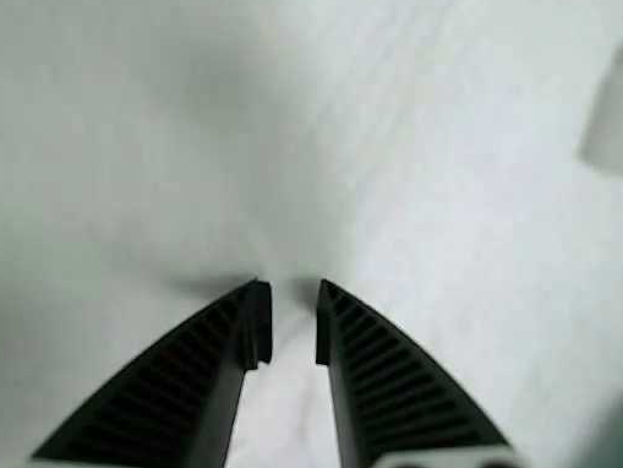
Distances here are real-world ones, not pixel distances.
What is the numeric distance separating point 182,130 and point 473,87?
7.7cm

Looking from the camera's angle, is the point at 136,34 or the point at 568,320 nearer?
the point at 136,34

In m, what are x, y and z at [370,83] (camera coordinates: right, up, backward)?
(0.015, 0.039, -0.144)

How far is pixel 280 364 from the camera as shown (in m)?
0.167

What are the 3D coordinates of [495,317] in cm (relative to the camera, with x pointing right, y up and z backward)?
(5.6, -2.5, -17.0)

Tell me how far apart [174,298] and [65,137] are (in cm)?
5.1

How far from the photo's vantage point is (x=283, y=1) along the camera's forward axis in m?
0.135

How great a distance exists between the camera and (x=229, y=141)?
145 millimetres

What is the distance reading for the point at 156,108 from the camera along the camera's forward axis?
0.137 meters

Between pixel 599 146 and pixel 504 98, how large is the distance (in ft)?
0.107

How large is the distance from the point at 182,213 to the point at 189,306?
0.091 ft

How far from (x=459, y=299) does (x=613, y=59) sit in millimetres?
78

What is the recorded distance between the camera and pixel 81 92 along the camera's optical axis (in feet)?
0.437

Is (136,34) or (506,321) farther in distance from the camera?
(506,321)

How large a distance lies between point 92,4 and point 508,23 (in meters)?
0.103

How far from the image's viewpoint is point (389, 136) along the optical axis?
0.149 metres

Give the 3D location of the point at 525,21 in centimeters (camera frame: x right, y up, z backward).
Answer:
(5.5, 5.5, -14.4)

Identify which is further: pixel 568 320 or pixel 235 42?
pixel 568 320

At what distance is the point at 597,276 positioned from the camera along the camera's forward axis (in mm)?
169

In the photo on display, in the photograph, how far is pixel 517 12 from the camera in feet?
0.469

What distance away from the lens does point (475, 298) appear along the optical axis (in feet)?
0.550
